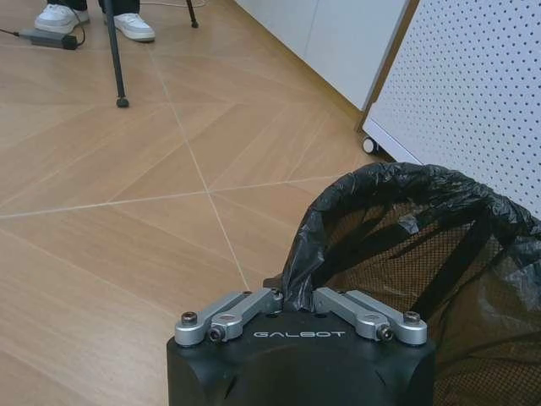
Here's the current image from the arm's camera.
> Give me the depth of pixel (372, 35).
Somewhere near 94.0 cm.
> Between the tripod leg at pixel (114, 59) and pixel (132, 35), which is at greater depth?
Pixel (132, 35) is more distant.
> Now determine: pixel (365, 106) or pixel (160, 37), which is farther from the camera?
Pixel (160, 37) is the farther one.
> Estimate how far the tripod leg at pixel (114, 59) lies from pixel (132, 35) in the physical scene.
approx 49.5 cm
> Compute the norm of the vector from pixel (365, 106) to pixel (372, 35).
roughly 19.4 cm
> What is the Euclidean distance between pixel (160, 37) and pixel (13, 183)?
I get 96.9 cm.
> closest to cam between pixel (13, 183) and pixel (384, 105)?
Pixel (13, 183), I think.
